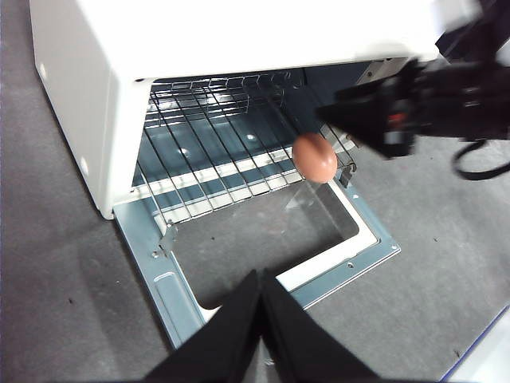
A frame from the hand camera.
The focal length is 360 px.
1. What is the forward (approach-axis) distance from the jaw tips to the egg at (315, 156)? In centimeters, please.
It's 26.9 cm.
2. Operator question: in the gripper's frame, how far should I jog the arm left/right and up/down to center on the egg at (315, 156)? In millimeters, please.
It's 56 mm to the right and 29 mm down in the gripper's frame.
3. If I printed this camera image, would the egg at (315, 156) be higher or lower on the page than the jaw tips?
The egg at (315, 156) is higher in the camera image.
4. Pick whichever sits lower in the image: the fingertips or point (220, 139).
In the image, the fingertips appear lower than point (220, 139).
